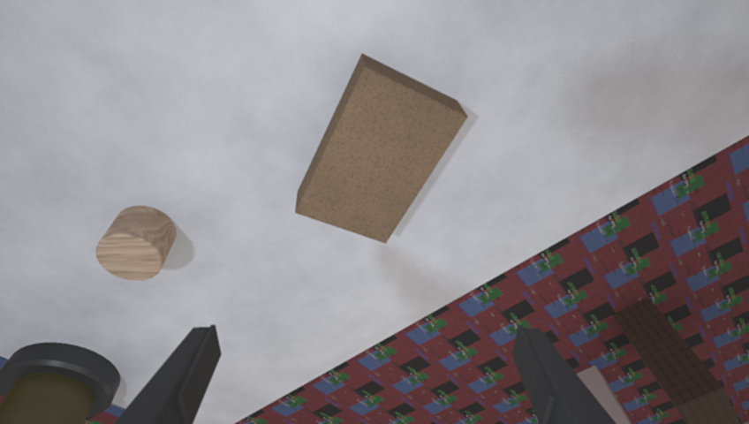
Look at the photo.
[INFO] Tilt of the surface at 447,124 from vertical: 90°
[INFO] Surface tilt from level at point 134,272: 0°
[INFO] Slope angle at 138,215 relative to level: 90°
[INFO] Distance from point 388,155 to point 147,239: 16 centimeters
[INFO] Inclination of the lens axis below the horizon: 54°
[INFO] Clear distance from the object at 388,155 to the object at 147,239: 9 centimeters
